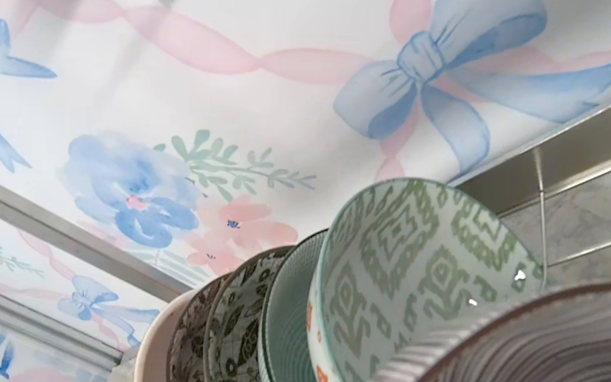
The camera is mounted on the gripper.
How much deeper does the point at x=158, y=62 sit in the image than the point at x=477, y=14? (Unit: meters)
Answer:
~0.071 m
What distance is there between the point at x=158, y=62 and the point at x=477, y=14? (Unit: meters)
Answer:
~0.218 m
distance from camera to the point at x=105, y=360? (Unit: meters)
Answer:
~0.799 m
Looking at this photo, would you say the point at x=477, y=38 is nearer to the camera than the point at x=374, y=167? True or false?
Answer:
true
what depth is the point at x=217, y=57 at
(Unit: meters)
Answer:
~0.374 m
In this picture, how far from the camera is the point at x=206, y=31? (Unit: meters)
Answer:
~0.361 m
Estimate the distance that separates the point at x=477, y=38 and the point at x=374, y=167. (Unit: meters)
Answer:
~0.122 m
